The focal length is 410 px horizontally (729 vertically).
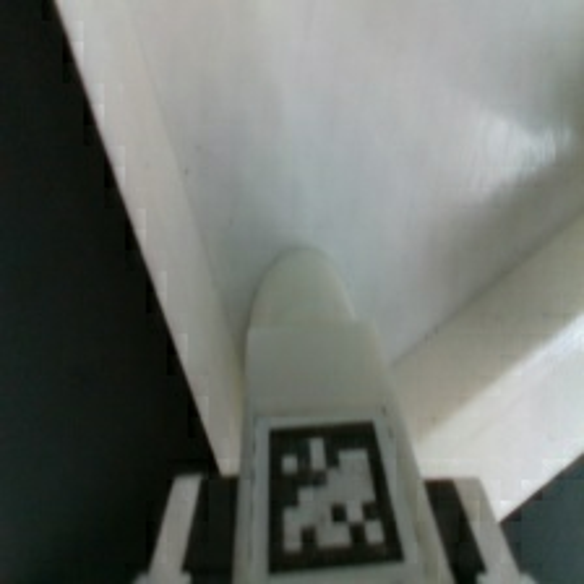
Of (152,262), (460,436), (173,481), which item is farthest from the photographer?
(173,481)

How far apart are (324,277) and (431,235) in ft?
0.122

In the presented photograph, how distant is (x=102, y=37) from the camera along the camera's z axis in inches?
3.37

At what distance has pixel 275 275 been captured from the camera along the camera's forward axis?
12.1 cm

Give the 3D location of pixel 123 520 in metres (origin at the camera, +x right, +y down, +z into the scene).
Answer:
(-0.057, 0.043, 0.136)

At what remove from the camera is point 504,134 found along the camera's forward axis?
0.414 feet

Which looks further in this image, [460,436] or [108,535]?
[108,535]

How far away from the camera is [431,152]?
0.408ft

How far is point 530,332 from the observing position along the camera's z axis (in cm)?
11.6

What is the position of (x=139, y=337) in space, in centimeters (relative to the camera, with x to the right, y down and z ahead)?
(-4.7, 0.9, 12.4)

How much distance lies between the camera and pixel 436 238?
130 mm

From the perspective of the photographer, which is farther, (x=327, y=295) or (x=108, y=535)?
(x=108, y=535)

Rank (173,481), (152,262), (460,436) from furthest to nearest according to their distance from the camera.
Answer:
1. (173,481)
2. (460,436)
3. (152,262)

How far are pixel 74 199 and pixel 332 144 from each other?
73 mm

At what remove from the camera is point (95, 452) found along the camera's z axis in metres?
0.130

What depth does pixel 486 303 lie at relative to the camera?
132 mm

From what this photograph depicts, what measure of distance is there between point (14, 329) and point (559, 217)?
16.8 cm

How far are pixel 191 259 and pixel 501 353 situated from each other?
8.7cm

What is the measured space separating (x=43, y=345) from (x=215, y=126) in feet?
0.206

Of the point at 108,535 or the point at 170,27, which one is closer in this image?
the point at 170,27

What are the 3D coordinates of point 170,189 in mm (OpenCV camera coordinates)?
(-32, -14, 104)

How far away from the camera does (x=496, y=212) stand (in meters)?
0.131

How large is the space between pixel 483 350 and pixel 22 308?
0.133m
